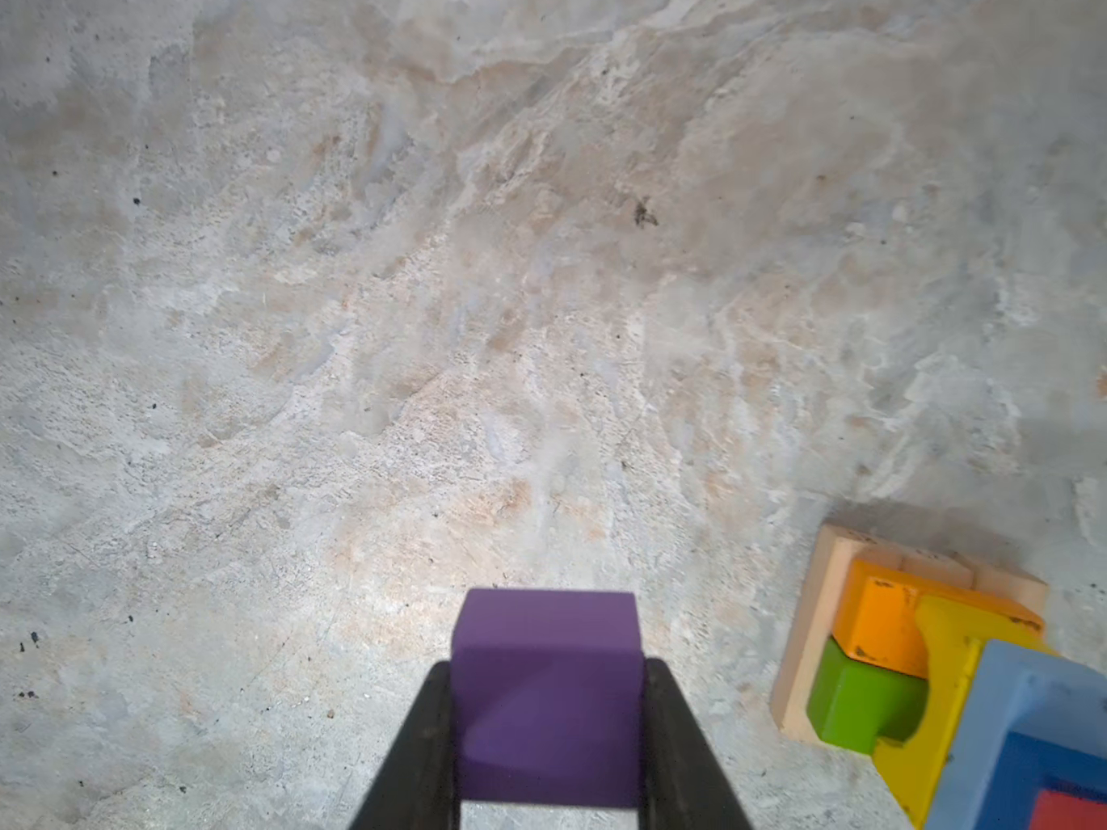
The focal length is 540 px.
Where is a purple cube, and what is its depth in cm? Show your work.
Pixel: (544, 650)
Opposite edges: (452, 695), (642, 700)
Size in the image = √((642 − 452)² + (700 − 695)²) = 190 px
Actual size ≈ 2.9 cm
Depth = focal length × actual size ÷ size in the image = 540 × 2.9 ÷ 190 = 8.2 cm
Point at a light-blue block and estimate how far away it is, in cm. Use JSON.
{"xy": [1040, 697], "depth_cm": 13.8}
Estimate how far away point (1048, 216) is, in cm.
19.4
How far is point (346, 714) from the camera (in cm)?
23.8
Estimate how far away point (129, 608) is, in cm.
24.3
